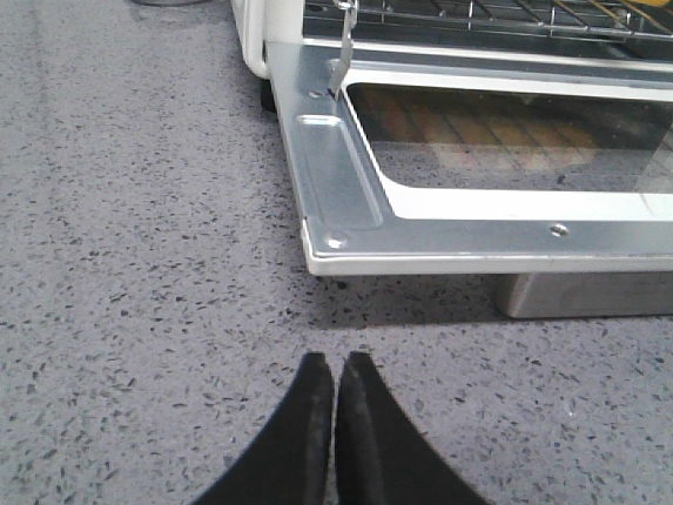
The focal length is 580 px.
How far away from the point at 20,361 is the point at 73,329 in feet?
0.05

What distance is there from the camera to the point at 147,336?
0.17 m

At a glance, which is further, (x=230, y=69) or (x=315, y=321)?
(x=230, y=69)

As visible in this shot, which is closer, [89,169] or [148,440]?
[148,440]

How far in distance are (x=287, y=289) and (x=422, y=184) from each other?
93 mm

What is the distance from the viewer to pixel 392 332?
18.4cm

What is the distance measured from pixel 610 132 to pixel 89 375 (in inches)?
11.22

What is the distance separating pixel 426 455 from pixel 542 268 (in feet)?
0.35

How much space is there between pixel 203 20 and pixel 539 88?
9.67 inches

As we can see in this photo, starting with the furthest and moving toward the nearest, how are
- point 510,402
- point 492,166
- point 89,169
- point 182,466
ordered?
point 492,166 > point 89,169 > point 510,402 > point 182,466

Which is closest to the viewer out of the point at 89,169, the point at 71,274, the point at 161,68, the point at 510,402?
the point at 510,402

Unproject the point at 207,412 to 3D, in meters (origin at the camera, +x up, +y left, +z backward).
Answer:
(-0.042, 0.034, -0.155)

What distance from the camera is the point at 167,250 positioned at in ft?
0.68

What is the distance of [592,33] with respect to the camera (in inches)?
12.47

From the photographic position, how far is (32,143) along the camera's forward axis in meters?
0.26

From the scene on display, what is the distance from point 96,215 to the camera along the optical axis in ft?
0.72

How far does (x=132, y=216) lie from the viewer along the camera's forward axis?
220mm

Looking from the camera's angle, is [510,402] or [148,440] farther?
[510,402]

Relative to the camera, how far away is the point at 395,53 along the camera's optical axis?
284 mm

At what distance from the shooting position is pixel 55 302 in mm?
182

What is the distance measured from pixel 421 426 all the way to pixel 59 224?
14.7 cm

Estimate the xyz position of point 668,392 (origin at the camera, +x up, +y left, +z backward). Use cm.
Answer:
(-4.2, -9.9, -17.6)

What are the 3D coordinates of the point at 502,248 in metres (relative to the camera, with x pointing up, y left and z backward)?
(0.001, -0.048, -0.169)
